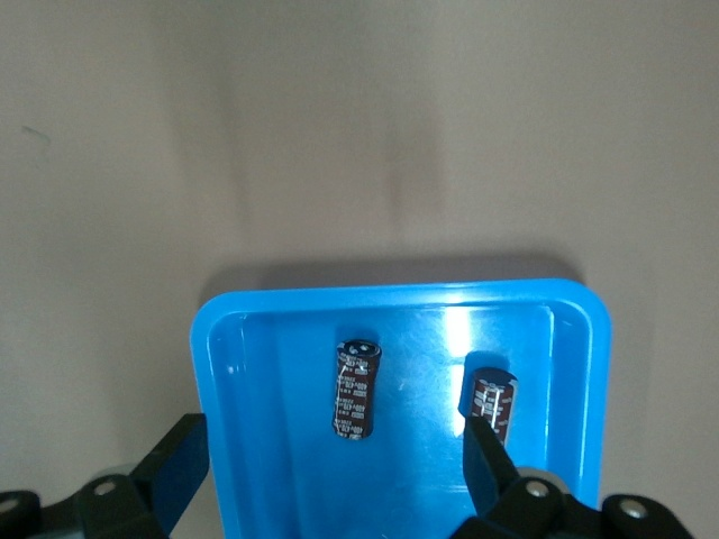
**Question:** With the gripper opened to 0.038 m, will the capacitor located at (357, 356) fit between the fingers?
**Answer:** yes

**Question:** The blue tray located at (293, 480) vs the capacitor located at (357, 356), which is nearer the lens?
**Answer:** capacitor

